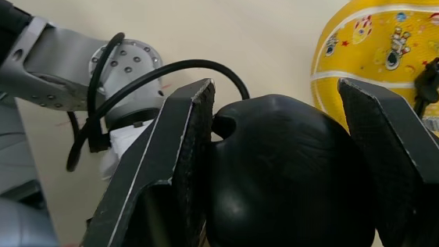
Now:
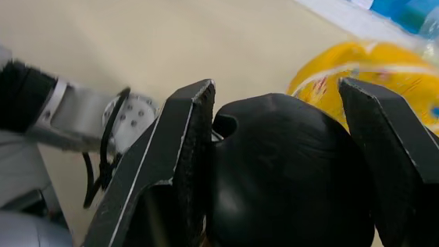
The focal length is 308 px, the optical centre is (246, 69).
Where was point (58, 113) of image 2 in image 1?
[33, 54]
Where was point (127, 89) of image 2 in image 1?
[121, 34]
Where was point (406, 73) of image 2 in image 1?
out of view
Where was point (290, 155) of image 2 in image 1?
on the gripper
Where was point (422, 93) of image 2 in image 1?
out of view
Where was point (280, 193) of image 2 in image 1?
on the gripper
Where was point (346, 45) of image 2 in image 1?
out of view
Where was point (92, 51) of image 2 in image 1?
[89, 18]
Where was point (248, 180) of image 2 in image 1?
on the gripper
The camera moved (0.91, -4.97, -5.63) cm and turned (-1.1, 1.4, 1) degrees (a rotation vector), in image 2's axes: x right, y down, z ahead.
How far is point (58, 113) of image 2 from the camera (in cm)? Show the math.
In image 1: (33, 54)
Lens distortion: small
Without the rotation = (33, 54) rotated by (1.1, -1.4, -1) degrees = (21, 52)
Shift in y = 52 − 113 = -61 px
Pixels from centre = 52 − 69 = -17 px
Depth = (focal length × move down − pixels from centre × move ahead) / shift = (308 × (-4.97) − (-17) × (-5.63)) / (-61) = (-1530.76 − 95.71) / (-61) = -1626.47 / (-61) = 26.7 cm
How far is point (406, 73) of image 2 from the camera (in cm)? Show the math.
In image 1: out of view, so can't triangulate
Depth by eye ≈ 28.2 cm
